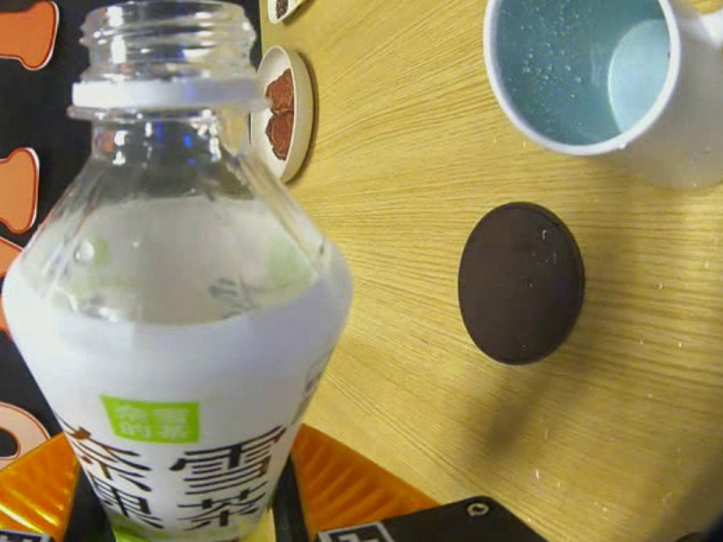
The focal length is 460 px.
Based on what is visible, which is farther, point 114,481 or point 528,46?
point 528,46

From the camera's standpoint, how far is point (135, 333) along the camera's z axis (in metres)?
0.058

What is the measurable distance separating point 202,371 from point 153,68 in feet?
0.178

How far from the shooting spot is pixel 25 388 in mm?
587

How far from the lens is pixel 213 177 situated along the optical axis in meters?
0.070

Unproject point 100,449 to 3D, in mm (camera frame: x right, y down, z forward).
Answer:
(-45, 41, 70)

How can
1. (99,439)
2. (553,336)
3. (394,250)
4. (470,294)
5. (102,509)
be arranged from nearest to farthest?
(99,439) < (102,509) < (553,336) < (470,294) < (394,250)

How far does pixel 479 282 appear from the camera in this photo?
28.9cm

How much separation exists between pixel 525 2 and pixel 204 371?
16.2cm

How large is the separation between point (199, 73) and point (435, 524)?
10.8 centimetres

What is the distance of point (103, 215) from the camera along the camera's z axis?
6.2 cm

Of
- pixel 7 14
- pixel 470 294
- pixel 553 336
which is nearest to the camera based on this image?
pixel 553 336

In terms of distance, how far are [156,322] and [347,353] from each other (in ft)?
1.267

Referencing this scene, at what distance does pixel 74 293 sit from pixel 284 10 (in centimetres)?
63.7

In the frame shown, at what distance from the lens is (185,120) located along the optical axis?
0.065 m

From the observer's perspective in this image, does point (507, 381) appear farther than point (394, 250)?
No

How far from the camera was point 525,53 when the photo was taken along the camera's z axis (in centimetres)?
13.7

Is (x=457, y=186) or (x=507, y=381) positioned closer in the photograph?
(x=507, y=381)

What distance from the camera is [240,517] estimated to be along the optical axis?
0.329ft

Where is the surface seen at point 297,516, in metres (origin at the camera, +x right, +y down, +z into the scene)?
(-0.008, 0.065, 0.091)

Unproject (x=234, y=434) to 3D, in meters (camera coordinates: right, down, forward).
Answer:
(-0.020, 0.033, 0.073)

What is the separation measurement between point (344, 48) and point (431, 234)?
10.33 inches

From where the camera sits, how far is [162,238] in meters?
0.064
